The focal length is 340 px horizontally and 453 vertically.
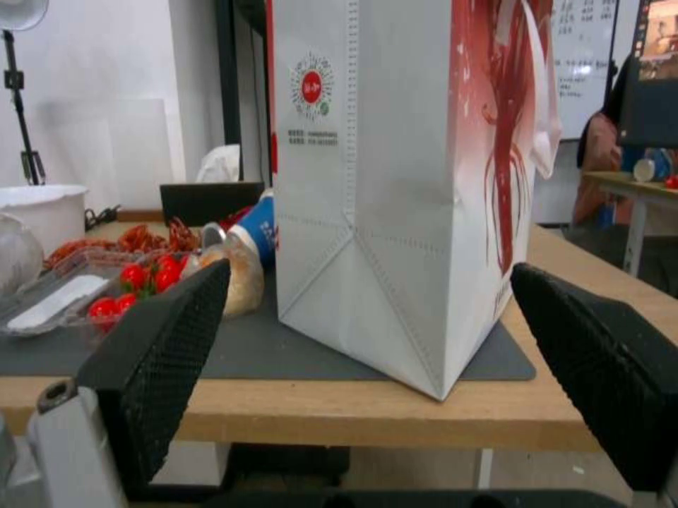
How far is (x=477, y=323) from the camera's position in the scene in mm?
278

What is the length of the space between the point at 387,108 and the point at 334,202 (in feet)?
0.245

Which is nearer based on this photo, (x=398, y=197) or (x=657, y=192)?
(x=398, y=197)

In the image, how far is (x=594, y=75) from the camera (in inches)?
95.41

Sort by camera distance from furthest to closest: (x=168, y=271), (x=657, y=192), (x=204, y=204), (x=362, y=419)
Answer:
(x=657, y=192) > (x=204, y=204) > (x=168, y=271) > (x=362, y=419)

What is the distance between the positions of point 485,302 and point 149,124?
2.693 feet

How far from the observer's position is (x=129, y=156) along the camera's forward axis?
83.1 cm

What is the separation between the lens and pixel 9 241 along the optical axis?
0.417 m

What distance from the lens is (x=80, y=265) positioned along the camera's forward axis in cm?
47.7

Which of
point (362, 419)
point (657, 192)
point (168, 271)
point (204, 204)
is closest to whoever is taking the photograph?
point (362, 419)

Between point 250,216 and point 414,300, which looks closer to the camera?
point 414,300

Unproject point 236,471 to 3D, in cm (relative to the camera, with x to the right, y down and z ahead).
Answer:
(-35.0, 54.0, 114.0)

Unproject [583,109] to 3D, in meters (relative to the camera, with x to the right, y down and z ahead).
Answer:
(1.772, -0.811, 2.474)

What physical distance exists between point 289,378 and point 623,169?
60.51 inches

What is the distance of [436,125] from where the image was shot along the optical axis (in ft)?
0.722

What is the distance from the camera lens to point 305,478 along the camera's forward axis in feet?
3.763

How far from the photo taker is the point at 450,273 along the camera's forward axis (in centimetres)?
22.7

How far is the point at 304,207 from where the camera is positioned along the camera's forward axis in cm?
31.2

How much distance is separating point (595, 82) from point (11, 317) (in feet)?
10.390

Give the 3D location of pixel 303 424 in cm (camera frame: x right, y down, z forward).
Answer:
(-2.6, 8.8, 24.0)

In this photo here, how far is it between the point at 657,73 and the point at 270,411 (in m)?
1.416

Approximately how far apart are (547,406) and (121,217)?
3.025 ft

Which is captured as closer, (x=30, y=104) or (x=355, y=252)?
(x=355, y=252)
